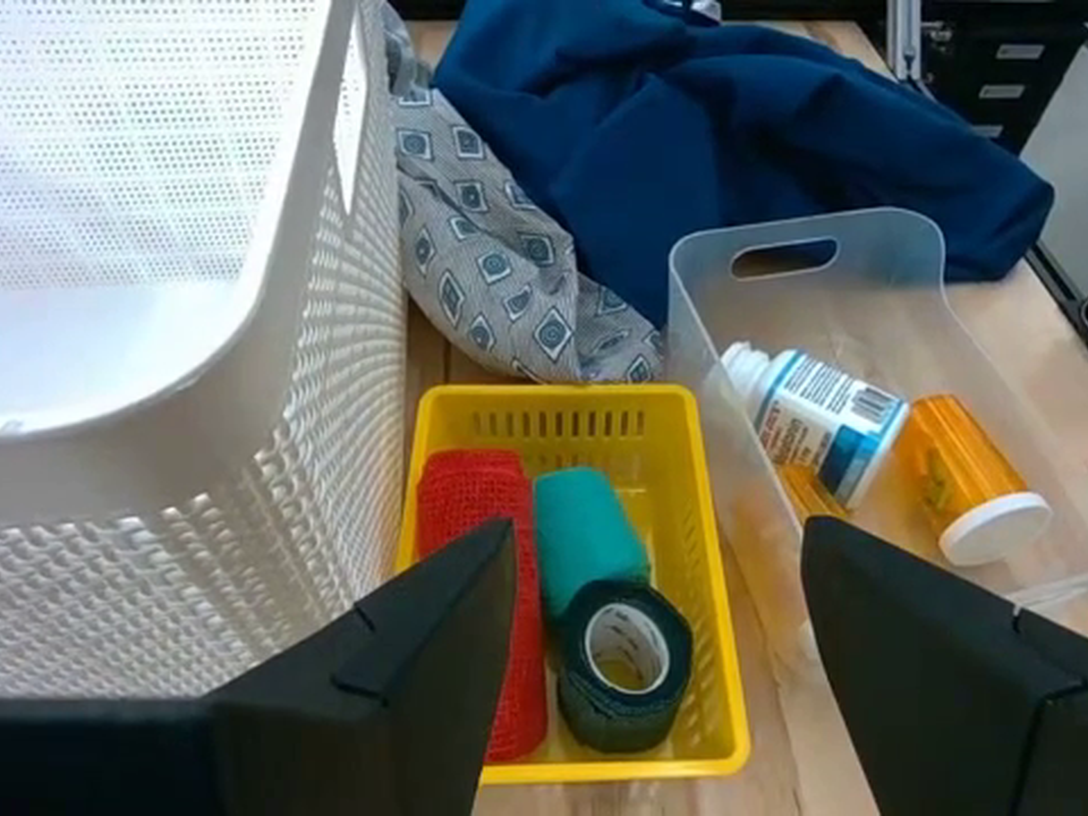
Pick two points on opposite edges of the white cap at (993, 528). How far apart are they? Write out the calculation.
Actual size ≈ 4.6 cm
Endpoints: (944, 554), (1045, 503)
Size in pixels = √((1045 − 944)² + (554 − 503)²) = 113 px
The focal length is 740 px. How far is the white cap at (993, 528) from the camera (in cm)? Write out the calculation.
Depth = focal length × actual size ÷ size in pixels = 740 × 4.6 ÷ 113 = 30.1 cm
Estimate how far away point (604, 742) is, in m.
0.246
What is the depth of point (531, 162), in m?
0.370
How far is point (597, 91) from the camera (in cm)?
37.7
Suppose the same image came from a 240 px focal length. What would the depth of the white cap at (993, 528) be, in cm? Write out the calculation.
Depth = focal length × actual size ÷ size in pixels = 240 × 4.6 ÷ 113 = 9.8 cm
